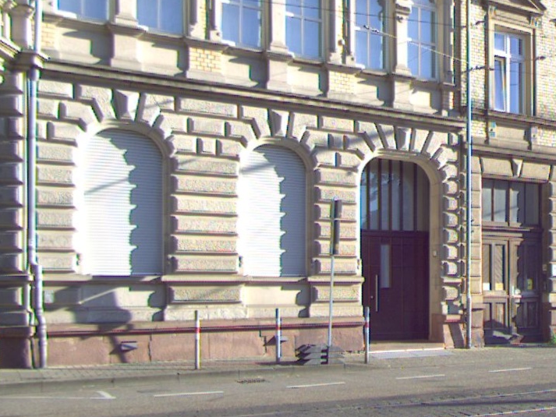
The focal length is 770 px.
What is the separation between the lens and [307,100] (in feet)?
53.0

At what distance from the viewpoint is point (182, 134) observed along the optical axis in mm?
15148

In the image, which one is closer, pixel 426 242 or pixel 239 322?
pixel 239 322

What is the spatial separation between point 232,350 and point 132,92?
16.0 feet

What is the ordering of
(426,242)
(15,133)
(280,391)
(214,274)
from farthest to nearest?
1. (426,242)
2. (214,274)
3. (15,133)
4. (280,391)

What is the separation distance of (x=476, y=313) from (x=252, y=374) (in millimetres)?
6397

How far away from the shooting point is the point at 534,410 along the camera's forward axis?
8319mm

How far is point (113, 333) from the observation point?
14444 mm

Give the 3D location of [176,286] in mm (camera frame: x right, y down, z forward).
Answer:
(-1802, 1400, 14890)

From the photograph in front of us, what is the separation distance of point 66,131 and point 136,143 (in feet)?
3.98

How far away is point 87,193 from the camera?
48.5ft

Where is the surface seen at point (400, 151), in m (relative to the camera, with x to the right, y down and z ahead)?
(2.70, -1.22, 16.99)

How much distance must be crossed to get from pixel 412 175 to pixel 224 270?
550 centimetres

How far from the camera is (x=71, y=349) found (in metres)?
14.1

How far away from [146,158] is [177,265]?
6.49 ft

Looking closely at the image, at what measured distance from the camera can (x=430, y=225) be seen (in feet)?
56.8

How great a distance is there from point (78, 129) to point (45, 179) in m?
1.00

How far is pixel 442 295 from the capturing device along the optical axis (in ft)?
55.9

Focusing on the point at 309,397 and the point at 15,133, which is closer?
the point at 309,397

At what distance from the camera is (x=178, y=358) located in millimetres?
14016

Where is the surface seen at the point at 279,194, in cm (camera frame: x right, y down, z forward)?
(9, -27, 1609)

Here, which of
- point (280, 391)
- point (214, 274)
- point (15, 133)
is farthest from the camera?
point (214, 274)

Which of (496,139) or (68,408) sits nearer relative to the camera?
(68,408)
